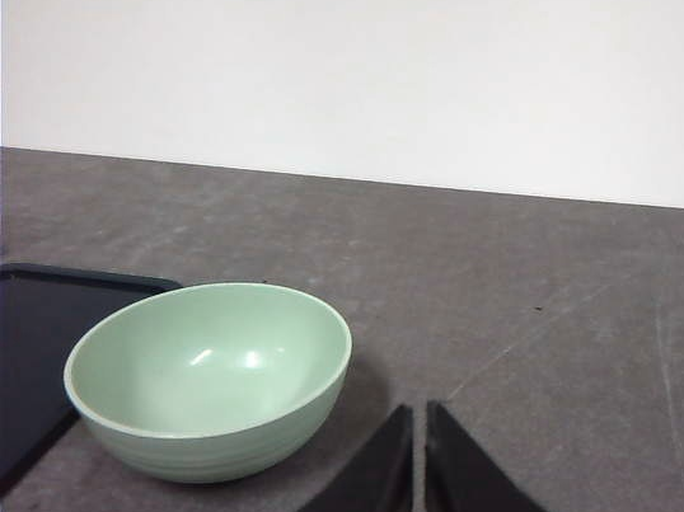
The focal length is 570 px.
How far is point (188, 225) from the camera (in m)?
0.57
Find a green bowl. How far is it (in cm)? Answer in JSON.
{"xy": [201, 384], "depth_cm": 35.2}
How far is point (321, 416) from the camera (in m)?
0.28
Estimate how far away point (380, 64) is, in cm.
66.6
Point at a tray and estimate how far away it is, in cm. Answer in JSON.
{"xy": [48, 304], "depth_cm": 41.6}
